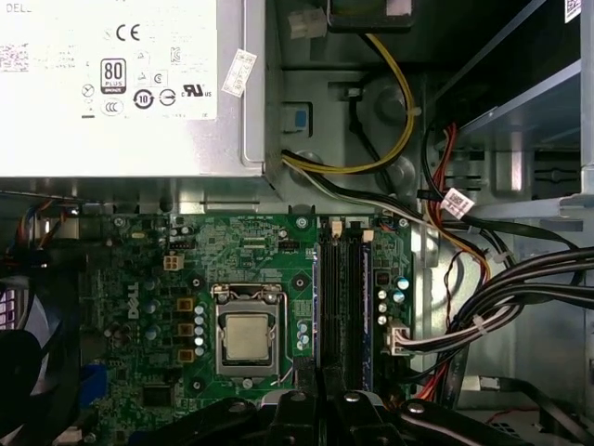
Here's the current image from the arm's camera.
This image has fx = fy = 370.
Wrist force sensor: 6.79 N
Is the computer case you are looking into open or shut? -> Open
Compute the depth of the spot at pixel column 248, row 102 in camera coordinates. Answer in cm. -> The depth is 12.4 cm.
Of the processor socket at column 246, row 337 and the power supply at column 122, row 84, which is a longer way from the camera? -> That would be the processor socket.
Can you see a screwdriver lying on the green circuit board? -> No, there isn't one.
Quick one: depth of the spot at pixel column 29, row 311? Answer in cm. -> About 18.5 cm.
Determine whether the small white sticker at column 239, row 71 or the white tag at column 457, row 201 is closer to the camera. -> The small white sticker, by the look of it.
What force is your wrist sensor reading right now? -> My wrist force sensor reads 6.79 N.
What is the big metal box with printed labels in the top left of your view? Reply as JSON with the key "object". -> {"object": "power supply"}
